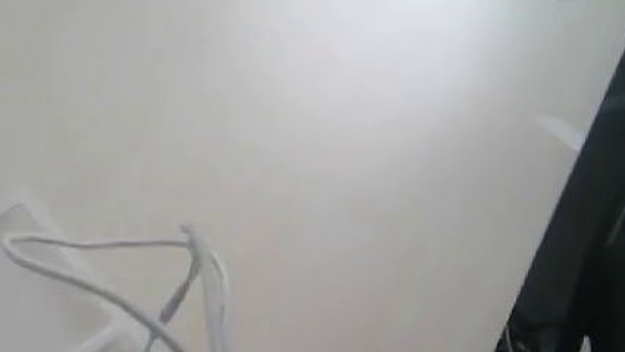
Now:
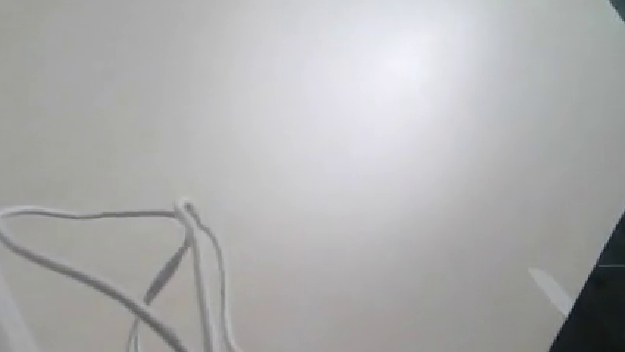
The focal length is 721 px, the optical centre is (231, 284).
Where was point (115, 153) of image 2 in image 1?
[133, 128]
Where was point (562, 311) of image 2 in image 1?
[574, 148]
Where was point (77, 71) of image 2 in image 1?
[87, 71]
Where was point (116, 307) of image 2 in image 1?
[164, 247]
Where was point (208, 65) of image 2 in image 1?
[192, 29]
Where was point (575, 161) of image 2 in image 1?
[568, 2]
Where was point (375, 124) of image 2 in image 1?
[355, 31]
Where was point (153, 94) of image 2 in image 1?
[152, 70]
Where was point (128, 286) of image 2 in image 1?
[169, 229]
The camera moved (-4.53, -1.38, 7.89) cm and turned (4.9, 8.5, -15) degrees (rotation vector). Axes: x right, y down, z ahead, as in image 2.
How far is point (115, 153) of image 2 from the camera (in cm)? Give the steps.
In image 1: (133, 128)
Lens distortion: small
Corrected for the turn = (133, 128) rotated by (-4.9, -8.5, 15) degrees = (62, 153)
Parallax in x = 62 - 115 = -53 px
Pixels from centre = 62 - 231 = -169 px
Depth = (focal length * move right - pixels from centre * move ahead) / parallax = (721 * (-4.53) - (-169) * 7.89) / (-53) = (-3266.13 - (-1333.41)) / (-53) = -1932.72 / (-53) = 36.5 cm
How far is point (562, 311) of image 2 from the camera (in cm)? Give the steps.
In image 1: (574, 148)
Lens distortion: small
Corrected for the turn = (574, 148) rotated by (-4.9, -8.5, 15) degrees = (463, 290)
Parallax in x = 463 - 562 = -99 px
Pixels from centre = 463 - 231 = 232 px
Depth = (focal length * move right - pixels from centre * move ahead) / parallax = (721 * (-4.53) - 232 * 7.89) / (-99) = (-3266.13 - 1830.48) / (-99) = -5096.61 / (-99) = 51.5 cm
